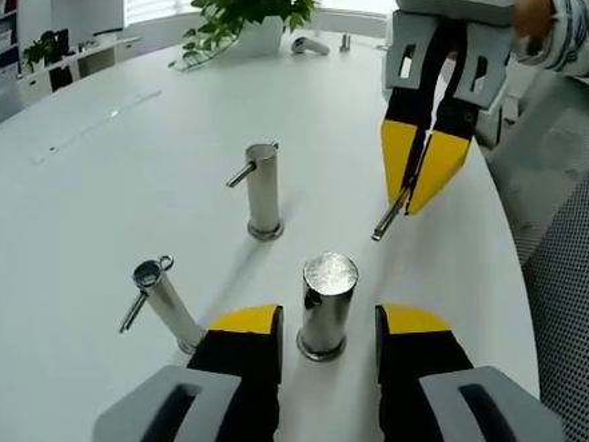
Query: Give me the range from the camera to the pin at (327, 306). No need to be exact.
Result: 9 cm.
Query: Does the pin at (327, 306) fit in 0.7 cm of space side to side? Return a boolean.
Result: False
